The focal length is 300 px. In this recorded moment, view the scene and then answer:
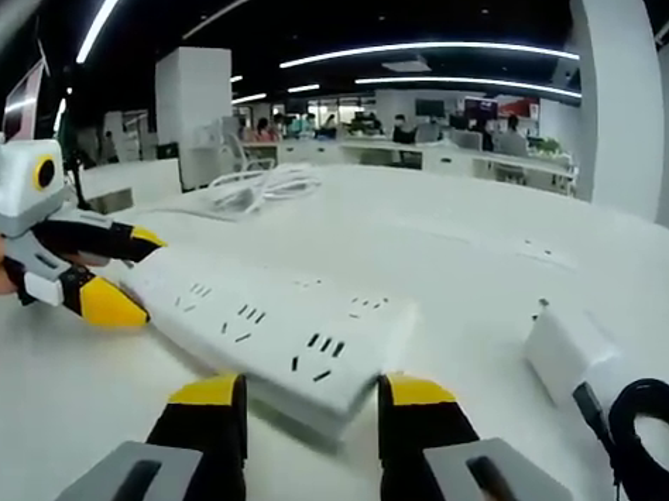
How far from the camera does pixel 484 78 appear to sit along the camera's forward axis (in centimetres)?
399.7

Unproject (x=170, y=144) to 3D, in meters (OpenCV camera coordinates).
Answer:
(-2.329, -1.530, 3.621)

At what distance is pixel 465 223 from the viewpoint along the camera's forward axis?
1.255ft

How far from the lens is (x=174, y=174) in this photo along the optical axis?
6.084 ft

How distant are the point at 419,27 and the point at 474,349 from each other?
183.85 inches

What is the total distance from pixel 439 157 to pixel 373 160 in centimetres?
88.8

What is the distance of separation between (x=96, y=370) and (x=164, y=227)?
0.970 feet

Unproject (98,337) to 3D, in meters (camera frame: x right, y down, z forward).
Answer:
(-0.170, 0.065, 0.160)

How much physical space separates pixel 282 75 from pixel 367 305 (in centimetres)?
576.5

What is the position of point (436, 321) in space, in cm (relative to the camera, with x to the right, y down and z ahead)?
(6.9, 4.7, 18.8)

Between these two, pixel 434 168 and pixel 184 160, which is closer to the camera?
pixel 434 168

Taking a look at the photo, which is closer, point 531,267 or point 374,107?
point 531,267

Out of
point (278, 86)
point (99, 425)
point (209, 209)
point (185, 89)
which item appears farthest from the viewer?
point (278, 86)

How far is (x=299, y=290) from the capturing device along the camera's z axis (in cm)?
16.8

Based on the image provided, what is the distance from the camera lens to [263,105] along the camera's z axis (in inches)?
197.94

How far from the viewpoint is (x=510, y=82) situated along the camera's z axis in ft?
12.531

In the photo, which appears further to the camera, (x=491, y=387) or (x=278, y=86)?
(x=278, y=86)

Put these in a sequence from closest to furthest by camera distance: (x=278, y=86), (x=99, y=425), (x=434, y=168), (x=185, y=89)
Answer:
(x=99, y=425)
(x=434, y=168)
(x=185, y=89)
(x=278, y=86)

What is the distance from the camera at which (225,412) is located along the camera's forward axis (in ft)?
0.260

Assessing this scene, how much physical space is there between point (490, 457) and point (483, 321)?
140mm

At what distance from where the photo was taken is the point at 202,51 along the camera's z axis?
3.374 meters

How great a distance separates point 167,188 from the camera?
183.5 cm

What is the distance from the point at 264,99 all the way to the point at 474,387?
229.77 inches
